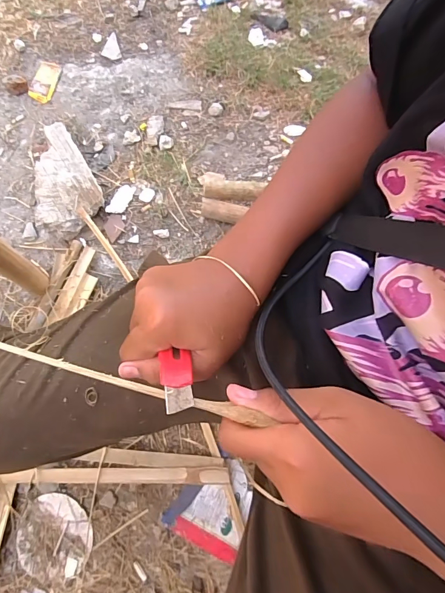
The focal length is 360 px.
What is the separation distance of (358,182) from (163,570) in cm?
64.0

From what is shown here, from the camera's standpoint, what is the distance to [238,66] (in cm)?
82.1

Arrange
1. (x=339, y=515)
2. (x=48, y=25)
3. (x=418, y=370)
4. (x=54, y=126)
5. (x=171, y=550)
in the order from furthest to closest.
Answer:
(x=48, y=25), (x=54, y=126), (x=171, y=550), (x=418, y=370), (x=339, y=515)

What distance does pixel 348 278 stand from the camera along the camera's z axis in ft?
0.956

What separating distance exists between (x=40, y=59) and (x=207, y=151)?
1.667 ft

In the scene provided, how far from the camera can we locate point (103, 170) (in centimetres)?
75.5

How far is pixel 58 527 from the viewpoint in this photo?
618 millimetres

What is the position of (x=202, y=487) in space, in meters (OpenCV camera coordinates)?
(-0.046, 0.304, 0.655)

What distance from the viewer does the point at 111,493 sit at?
2.087 ft

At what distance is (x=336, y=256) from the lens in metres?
0.306

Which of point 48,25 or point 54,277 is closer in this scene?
point 54,277

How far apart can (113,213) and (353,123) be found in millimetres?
549

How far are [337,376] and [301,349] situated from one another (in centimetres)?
3.3

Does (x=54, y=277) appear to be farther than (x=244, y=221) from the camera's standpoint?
Yes

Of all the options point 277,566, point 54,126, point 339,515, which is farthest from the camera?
point 54,126

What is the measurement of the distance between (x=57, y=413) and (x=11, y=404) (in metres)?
0.040

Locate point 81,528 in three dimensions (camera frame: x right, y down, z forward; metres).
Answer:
(-0.242, 0.372, 0.622)

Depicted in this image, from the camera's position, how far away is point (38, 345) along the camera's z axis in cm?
31.2

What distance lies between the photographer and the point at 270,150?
0.810 m

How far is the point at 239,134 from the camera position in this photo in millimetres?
816

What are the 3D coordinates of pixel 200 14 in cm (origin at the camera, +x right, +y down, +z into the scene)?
(-6.0, -75.1, 86.3)

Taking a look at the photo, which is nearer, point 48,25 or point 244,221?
point 244,221

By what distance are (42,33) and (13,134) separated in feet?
1.023
